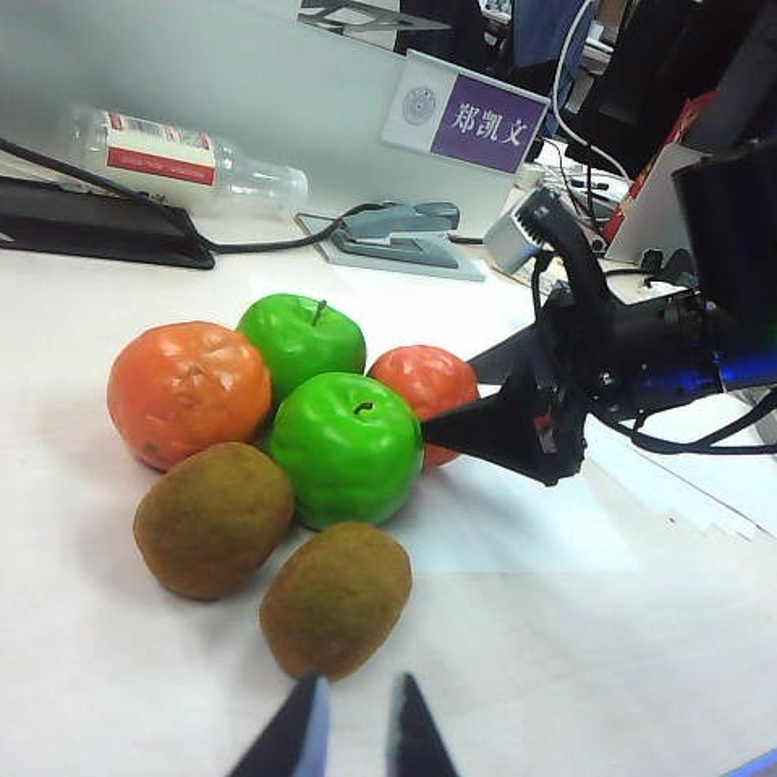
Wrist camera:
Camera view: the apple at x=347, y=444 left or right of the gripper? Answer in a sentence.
With respect to the fingers, the apple at x=347, y=444 is located on the left.
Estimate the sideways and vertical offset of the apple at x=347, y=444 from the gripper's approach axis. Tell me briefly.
You'd move 3.2 cm left and 10.9 cm down.
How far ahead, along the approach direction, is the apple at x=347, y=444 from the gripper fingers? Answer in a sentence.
In the gripper's forward direction, the gap from the tips to the apple at x=347, y=444 measures 22.3 cm.
